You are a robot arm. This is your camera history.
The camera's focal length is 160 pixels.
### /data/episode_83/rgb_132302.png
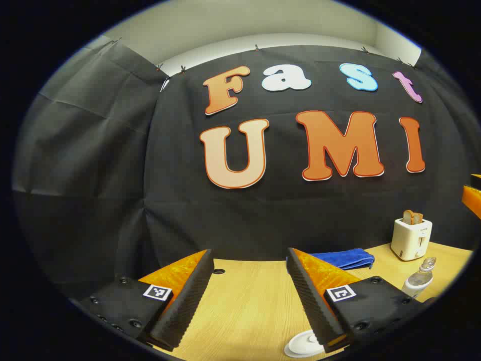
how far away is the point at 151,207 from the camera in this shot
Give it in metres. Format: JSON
{"value_m": 0.705}
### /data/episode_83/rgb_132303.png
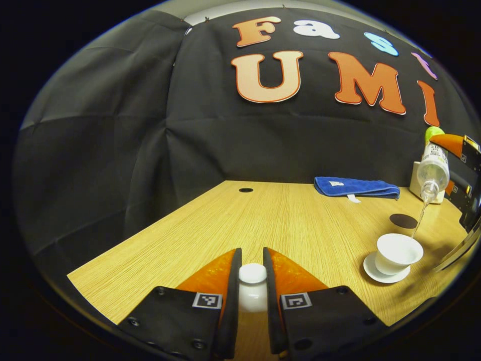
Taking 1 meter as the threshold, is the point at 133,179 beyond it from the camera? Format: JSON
{"value": false}
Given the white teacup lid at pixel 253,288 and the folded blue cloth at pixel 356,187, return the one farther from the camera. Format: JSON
{"value": "folded blue cloth"}
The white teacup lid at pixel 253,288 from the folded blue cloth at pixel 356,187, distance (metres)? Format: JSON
{"value_m": 0.634}
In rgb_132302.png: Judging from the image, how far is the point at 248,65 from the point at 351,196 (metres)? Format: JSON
{"value_m": 0.937}
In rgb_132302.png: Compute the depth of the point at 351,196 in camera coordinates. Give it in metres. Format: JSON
{"value_m": 0.544}
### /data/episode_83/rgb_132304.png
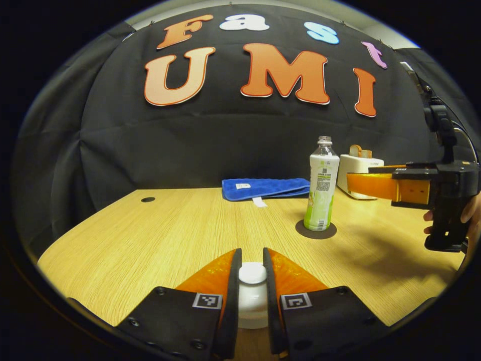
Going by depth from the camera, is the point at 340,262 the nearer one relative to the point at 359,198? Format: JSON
{"value": true}
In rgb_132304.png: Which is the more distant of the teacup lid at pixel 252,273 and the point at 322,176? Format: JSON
{"value": "point at 322,176"}
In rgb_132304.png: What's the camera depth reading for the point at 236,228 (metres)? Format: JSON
{"value_m": 0.354}
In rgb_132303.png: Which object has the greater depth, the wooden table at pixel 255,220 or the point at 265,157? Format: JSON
{"value": "point at 265,157"}
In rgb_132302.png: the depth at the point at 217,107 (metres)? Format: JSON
{"value_m": 0.706}
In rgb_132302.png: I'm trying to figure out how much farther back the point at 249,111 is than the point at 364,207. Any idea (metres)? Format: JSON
{"value_m": 0.163}
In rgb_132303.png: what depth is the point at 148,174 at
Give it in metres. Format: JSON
{"value_m": 0.592}
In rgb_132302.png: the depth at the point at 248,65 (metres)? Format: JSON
{"value_m": 0.699}
